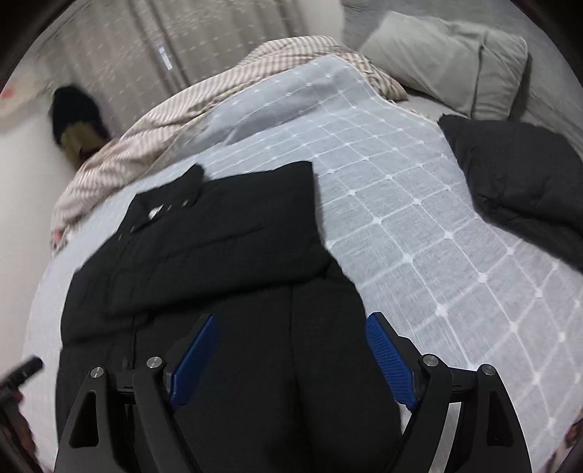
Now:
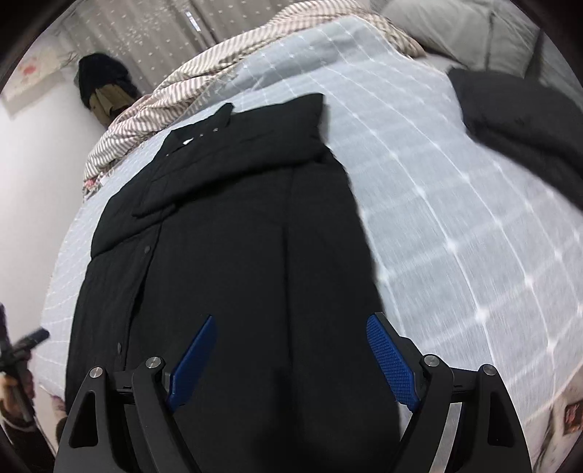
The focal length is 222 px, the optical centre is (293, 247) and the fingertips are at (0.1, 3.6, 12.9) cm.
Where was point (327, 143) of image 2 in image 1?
[326, 241]
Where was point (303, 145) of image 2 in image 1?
[303, 255]
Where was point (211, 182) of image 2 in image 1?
[189, 301]
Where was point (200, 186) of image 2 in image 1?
[176, 302]
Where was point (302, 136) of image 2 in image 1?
[300, 239]
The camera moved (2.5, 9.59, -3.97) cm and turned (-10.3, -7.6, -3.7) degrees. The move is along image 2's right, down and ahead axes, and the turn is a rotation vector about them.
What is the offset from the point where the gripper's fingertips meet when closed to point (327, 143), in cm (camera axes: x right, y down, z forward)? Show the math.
Same point in image 1: (326, 241)
Lens distortion: too large to triangulate
Depth ≈ 29.2 cm
Right of the camera ≈ 4.9 cm
Down from the camera ≈ -14.9 cm
Offset = (right, down, depth) − fingertips = (4.9, -14.9, 29.2) − (0.1, 3.6, 12.9) = (4.8, -18.5, 16.3) cm
Between the fingers? no
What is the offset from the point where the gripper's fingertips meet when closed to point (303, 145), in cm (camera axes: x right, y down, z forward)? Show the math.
Same point in image 1: (303, 255)
Lens distortion: too large to triangulate
Depth ≈ 25.5 cm
Right of the camera ≈ 1.3 cm
Down from the camera ≈ -12.6 cm
Offset = (right, down, depth) − fingertips = (1.3, -12.6, 25.5) − (0.1, 3.6, 12.9) = (1.2, -16.2, 12.6) cm
Between the fingers? no
